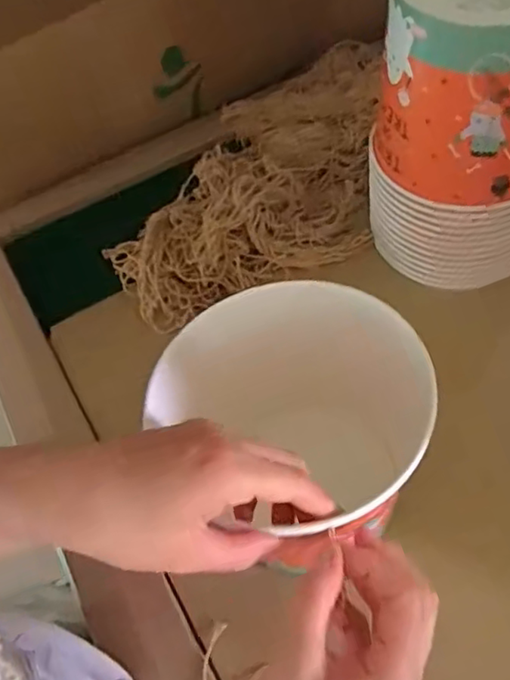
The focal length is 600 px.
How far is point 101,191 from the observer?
0.69 m

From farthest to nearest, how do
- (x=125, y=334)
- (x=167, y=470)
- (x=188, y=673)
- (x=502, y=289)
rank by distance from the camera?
(x=502, y=289)
(x=125, y=334)
(x=188, y=673)
(x=167, y=470)

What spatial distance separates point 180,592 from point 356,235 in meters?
0.35

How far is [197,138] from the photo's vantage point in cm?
69.4

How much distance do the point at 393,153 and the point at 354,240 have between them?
0.12 m

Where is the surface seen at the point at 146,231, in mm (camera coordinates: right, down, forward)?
(-101, -105, 608)

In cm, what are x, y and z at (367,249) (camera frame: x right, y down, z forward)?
(11.1, -8.8, 57.0)

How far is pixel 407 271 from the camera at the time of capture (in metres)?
0.54

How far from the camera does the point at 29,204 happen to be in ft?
2.23

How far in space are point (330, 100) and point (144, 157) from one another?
0.21 meters

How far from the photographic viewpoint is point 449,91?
398 mm

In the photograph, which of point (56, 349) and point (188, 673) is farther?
point (56, 349)

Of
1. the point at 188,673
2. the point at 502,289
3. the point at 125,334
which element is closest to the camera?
the point at 188,673

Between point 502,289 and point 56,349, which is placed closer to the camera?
point 56,349

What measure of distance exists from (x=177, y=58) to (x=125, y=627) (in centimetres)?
58.0

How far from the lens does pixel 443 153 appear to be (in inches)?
16.76

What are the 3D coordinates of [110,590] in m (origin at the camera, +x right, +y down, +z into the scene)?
(-0.096, 0.172, 0.427)

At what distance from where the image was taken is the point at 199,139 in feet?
2.27

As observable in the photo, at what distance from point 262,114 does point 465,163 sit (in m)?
0.32

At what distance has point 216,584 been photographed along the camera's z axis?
418mm

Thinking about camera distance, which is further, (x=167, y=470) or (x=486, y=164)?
(x=486, y=164)

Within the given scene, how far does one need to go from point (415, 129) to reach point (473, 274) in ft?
0.49

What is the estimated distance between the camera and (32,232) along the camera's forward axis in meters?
0.68
